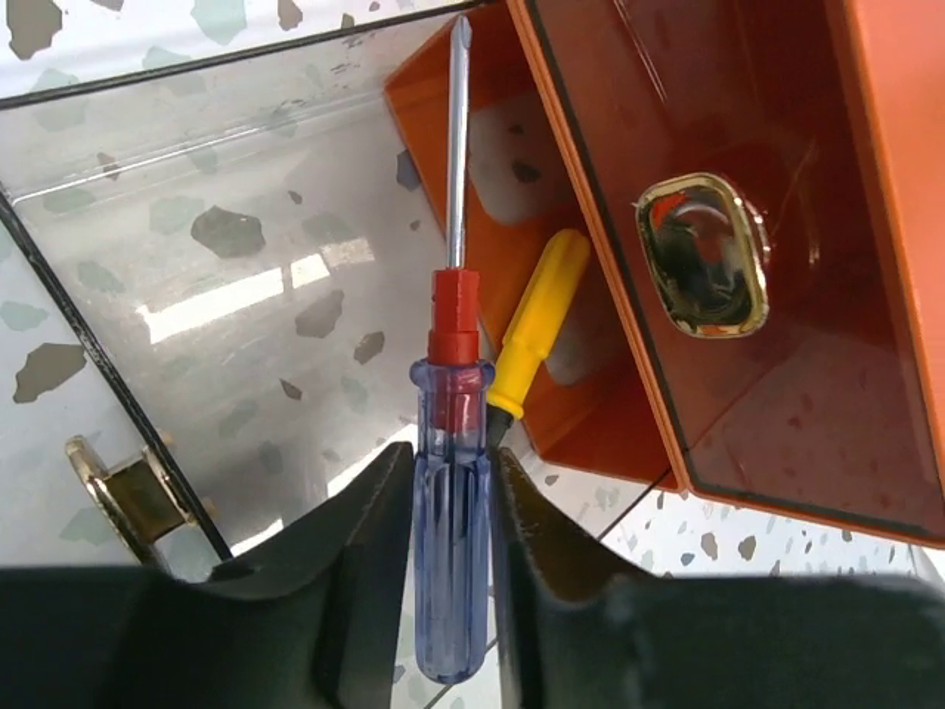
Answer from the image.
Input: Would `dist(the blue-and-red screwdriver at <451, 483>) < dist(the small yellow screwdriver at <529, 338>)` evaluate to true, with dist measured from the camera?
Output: Yes
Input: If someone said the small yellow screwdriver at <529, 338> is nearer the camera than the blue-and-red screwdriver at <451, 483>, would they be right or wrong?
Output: Wrong
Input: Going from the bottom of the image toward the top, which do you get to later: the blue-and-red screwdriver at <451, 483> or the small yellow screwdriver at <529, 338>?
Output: The small yellow screwdriver
